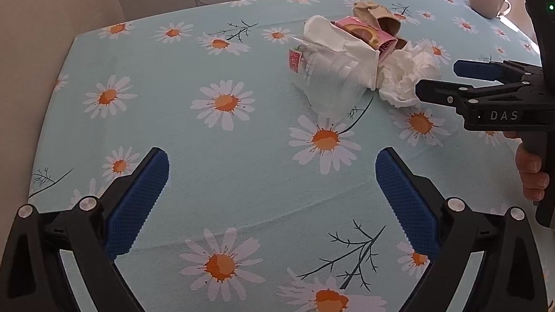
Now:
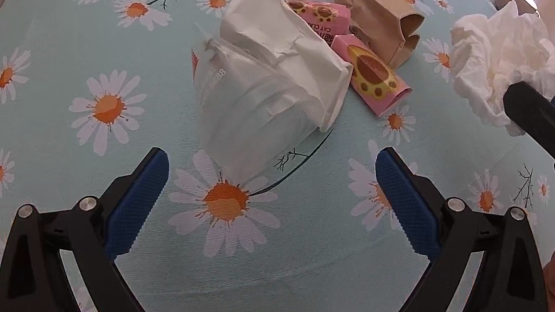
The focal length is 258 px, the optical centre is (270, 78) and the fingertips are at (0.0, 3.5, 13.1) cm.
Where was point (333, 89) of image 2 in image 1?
[373, 63]
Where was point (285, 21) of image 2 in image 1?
[335, 34]
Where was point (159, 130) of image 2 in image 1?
[269, 110]
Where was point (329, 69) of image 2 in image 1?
[368, 53]
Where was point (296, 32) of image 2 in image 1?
[343, 39]
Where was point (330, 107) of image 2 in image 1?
[374, 72]
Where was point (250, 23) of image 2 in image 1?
[317, 37]
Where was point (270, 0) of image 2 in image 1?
[324, 23]
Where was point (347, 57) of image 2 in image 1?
[373, 47]
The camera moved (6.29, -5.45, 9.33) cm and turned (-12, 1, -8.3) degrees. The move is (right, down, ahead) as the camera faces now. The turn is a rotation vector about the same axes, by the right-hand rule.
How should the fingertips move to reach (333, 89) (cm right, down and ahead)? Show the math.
Match in image 1: (373, 63)
Lens distortion: small
Without the rotation = (373, 63) rotated by (12, -1, 8.3) degrees = (376, 23)
Parallax in y = 23 - 89 = -66 px
Pixels from centre = 23 - 78 = -55 px
Depth = (focal length * move down - pixels from centre * move ahead) / parallax = (258 * (-5.45) - (-55) * 9.33) / (-66) = (-1406.1 - (-513.15)) / (-66) = -892.95 / (-66) = 13.5 cm
Right of the camera = (x - centre x) * depth / focal length = (333 - 270) * 13.5 / 258 = 3.3 cm
Down from the camera = (y - centre y) * depth / focal length = (89 - 78) * 13.5 / 258 = 0.6 cm
Offset = (right, down, depth) - fingertips = (3.3, 0.6, 13.5) - (0.0, 3.5, 13.1) = (3.3, -2.9, 0.4) cm
Between the fingers? no
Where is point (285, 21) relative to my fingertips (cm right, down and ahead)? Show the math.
Match in image 1: (335, 34)
Lens distortion: small
Without the rotation = (335, 34) rotated by (12, -1, 8.3) degrees = (344, -14)
Parallax in x = 344 - 285 = 59 px
Pixels from centre = 344 - 270 = 74 px
Depth = (focal length * move right - pixels from centre * move ahead) / parallax = (258 * 6.29 - 74 * 9.33) / 59 = (1622.82 - 690.42) / 59 = 932.4 / 59 = 15.8 cm
Right of the camera = (x - centre x) * depth / focal length = (285 - 270) * 15.8 / 258 = 0.9 cm
Down from the camera = (y - centre y) * depth / focal length = (21 - 78) * 15.8 / 258 = -3.5 cm
Offset = (right, down, depth) - fingertips = (0.9, -3.5, 15.8) - (0.0, 3.5, 13.1) = (0.9, -7.0, 2.7) cm
Between the fingers? no
